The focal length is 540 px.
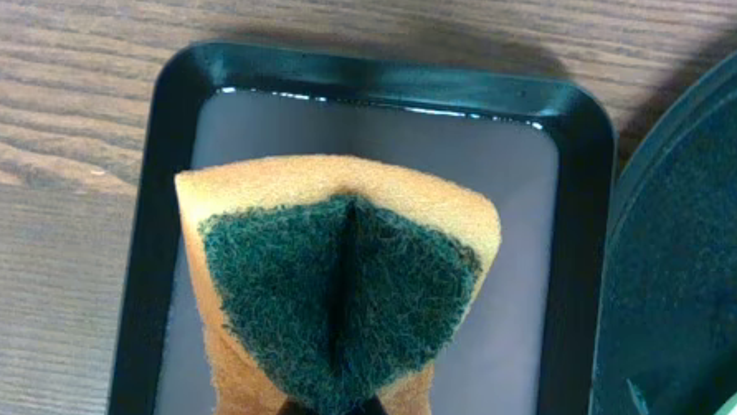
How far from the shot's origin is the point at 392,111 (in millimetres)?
258

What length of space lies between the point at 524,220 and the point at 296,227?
0.195m

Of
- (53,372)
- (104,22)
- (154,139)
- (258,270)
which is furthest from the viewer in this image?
(104,22)

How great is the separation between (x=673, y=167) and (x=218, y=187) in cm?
24.3

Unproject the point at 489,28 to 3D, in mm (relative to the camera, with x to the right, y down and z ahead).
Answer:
(59, -87, 268)

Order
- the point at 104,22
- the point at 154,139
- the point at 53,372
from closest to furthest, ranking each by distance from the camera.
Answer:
the point at 154,139, the point at 53,372, the point at 104,22

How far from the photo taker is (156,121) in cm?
21.8

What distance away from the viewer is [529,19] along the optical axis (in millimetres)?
270

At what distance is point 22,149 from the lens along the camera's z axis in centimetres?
25.1

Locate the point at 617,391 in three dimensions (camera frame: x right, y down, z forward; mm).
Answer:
(113, 84, 249)

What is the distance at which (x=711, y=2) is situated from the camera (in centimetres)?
27.5

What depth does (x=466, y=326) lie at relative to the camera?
250 millimetres

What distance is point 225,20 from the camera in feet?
0.862

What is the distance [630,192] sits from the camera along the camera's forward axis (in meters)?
0.247

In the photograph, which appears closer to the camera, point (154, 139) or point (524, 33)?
point (154, 139)

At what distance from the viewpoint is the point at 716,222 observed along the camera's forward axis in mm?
259

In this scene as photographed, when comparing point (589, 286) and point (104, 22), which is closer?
point (589, 286)

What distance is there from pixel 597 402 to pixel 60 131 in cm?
28.4

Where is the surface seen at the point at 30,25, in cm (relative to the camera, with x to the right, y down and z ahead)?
(-16.8, -9.1, 25.8)

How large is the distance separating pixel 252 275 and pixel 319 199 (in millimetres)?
15

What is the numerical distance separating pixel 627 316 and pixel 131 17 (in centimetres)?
27.7

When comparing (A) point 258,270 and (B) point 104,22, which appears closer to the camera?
(A) point 258,270

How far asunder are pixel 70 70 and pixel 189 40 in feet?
0.199
